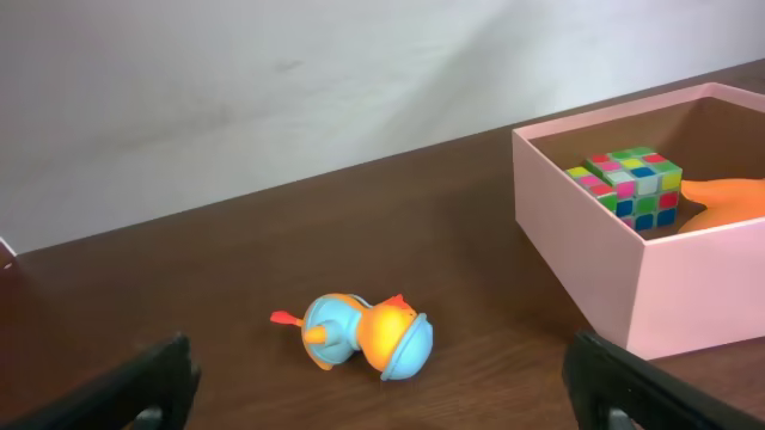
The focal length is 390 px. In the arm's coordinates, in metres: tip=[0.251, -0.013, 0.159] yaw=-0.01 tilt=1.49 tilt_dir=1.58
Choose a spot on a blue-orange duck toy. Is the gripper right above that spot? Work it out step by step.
Blue-orange duck toy: at (347, 326)
Spot straight below the gripper: below the picture
Error right in the picture ≈ -0.054 m
Error up in the picture ≈ 0.131 m
Picture right, in the arm's axes = (cos(yaw), sin(yaw)) = (cos(-0.01), sin(-0.01)) = (1.000, -0.010)
Picture up, in the arm's axes = (-sin(yaw), cos(yaw)) = (0.010, 1.000)
Move = error right × picture right + error up × picture up = -0.054 × (1.000, -0.010) + 0.131 × (0.010, 1.000) = (-0.053, 0.132) m
New position = tip + move = (0.251, -0.013) + (-0.053, 0.132) = (0.198, 0.119) m
Length of the move = √((-0.053)² + 0.132²) = 0.142 m
Lined up (within 0.02 m)? 0.142 ≥ 0.02, so no
